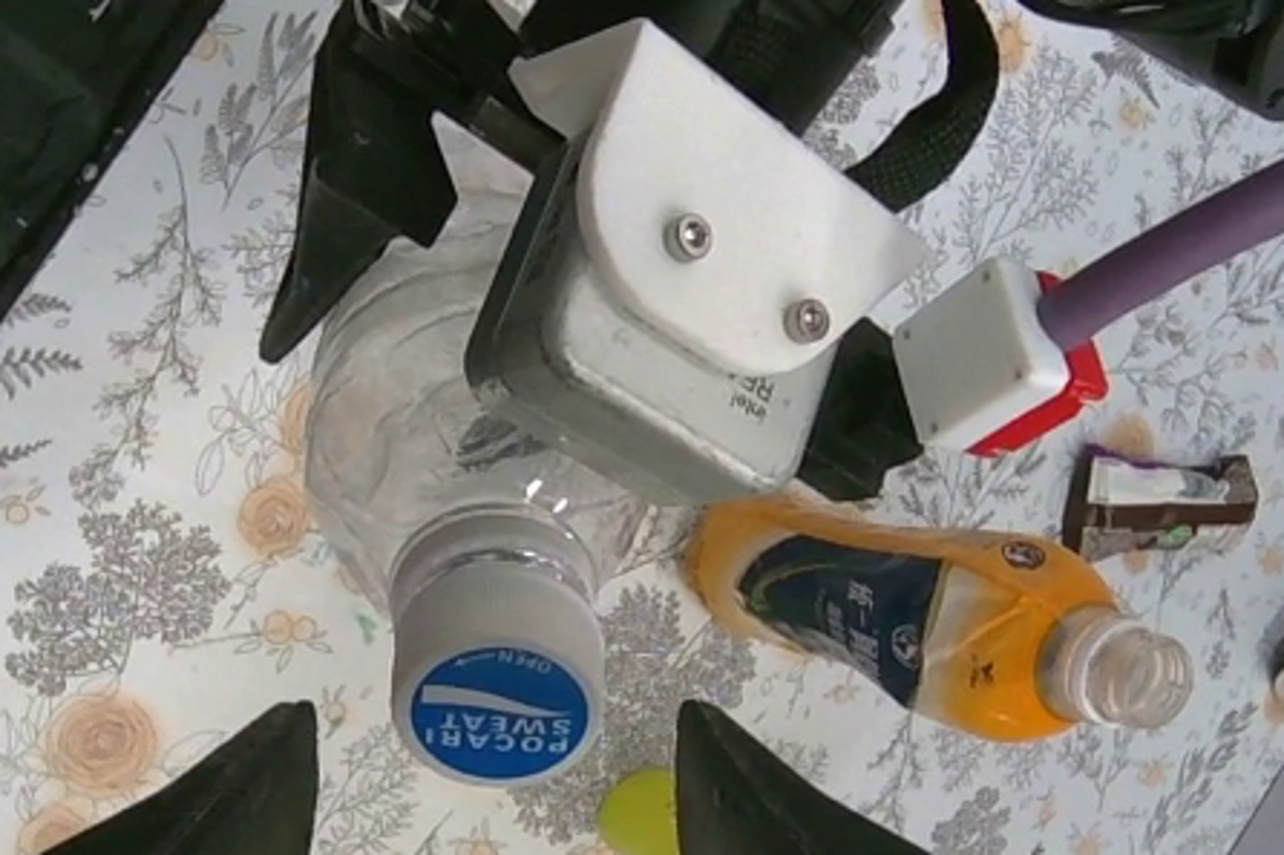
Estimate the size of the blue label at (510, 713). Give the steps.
Actual size ~ 2.4 cm
Opposite edges: (410, 713), (588, 713)
Apparent size = 588 - 410 = 178 px
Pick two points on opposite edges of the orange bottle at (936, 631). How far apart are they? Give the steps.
Actual size ~ 5.9 cm
Opposite edges: (912, 706), (969, 534)
Apparent size = sqrt((969 - 912)**2 + (706 - 534)**2) = 181 px
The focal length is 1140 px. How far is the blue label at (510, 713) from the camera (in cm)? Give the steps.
Distance from the camera = focal length * actual size / apparent size = 1140 * 2.4 / 178 = 15.4 cm
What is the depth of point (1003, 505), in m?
0.55
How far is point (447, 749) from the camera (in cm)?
15.8
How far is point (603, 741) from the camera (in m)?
0.50
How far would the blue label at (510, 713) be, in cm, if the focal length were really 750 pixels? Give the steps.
Distance from the camera = focal length * actual size / apparent size = 750 * 2.4 / 178 = 10.1 cm
